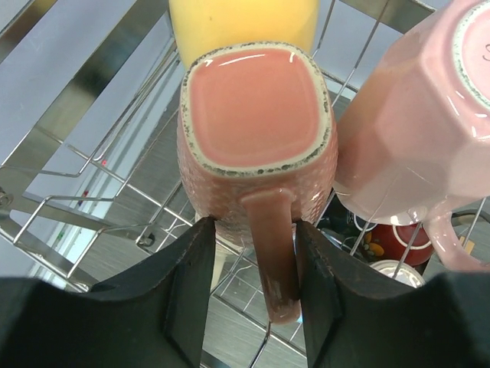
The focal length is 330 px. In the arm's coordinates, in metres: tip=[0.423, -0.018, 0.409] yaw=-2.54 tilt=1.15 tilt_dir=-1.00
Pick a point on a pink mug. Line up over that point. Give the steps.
Pink mug: pixel (463, 118)
Spot straight below the gripper: (254, 225)
Error right in the image ≈ 0.064 m
Error up in the image ≈ 0.025 m
Image right, in the arm's axes = (cos(yaw), sin(yaw)) = (cos(-2.54), sin(-2.54)) = (-0.824, -0.566)
Image up, in the arm's axes = (-sin(yaw), cos(yaw)) = (0.566, -0.824)
Move = error right × image right + error up × image up = 0.064 × (-0.824, -0.566) + 0.025 × (0.566, -0.824) = (-0.039, -0.057) m
Target = tip + move = (0.423, -0.018) + (-0.039, -0.057) = (0.384, -0.075) m
Length of the move = √((-0.039)² + (-0.057)²) = 0.069 m
Lined up already (within 0.02 m)? 0.069 ≥ 0.02, so no
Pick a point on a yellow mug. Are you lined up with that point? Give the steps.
Yellow mug: pixel (213, 23)
Spot straight below the gripper: (254, 225)
Error right in the image ≈ -0.018 m
Error up in the image ≈ 0.077 m
Image right, in the arm's axes = (cos(yaw), sin(yaw)) = (cos(-2.54), sin(-2.54)) = (-0.824, -0.566)
Image up, in the arm's axes = (-sin(yaw), cos(yaw)) = (0.566, -0.824)
Move = error right × image right + error up × image up = -0.018 × (-0.824, -0.566) + 0.077 × (0.566, -0.824) = (0.058, -0.053) m
Target = tip + move = (0.423, -0.018) + (0.058, -0.053) = (0.481, -0.071) m
Length of the move = √(0.058² + (-0.053)²) = 0.079 m
Lined up (within 0.02 m)? 0.079 ≥ 0.02, so no
